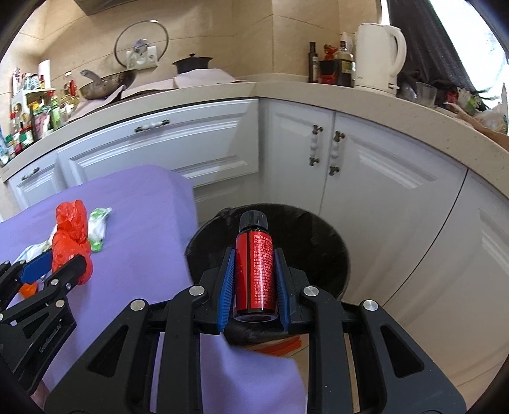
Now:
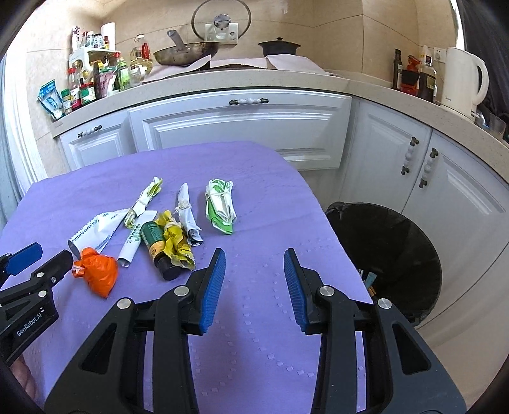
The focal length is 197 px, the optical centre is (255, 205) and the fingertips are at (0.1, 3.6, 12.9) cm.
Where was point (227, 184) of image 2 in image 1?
[105, 210]
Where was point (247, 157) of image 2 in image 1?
[138, 181]
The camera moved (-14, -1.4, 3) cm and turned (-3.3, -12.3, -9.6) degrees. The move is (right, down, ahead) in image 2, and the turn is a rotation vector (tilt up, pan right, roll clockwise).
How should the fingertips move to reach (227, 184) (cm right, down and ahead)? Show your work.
Same point in image 1: (105, 210)
Lens distortion: too large to triangulate
Depth ≈ 25.3 cm
Right of the camera = (x - centre x) · depth / focal length = (227 - 255) · 25.3 / 197 = -3.6 cm
Down from the camera = (y - centre y) · depth / focal length = (184 - 205) · 25.3 / 197 = -2.7 cm
From the fingertips = (right, down, depth) - fingertips = (-3.6, -2.7, 25.3) - (0.1, 3.6, 12.9) = (-3.7, -6.3, 12.4) cm
If I closed now, would that point be between the fingertips? no
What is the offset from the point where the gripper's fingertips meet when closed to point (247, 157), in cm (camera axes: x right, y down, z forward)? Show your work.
Same point in image 1: (138, 181)
Lens distortion: too large to triangulate
Depth ≈ 36.0 cm
Right of the camera ≈ -1.3 cm
Down from the camera ≈ -9.0 cm
From the fingertips = (right, down, depth) - fingertips = (-1.3, -9.0, 36.0) - (0.1, 3.6, 12.9) = (-1.4, -12.6, 23.1) cm
If I closed now, would that point be between the fingertips? no
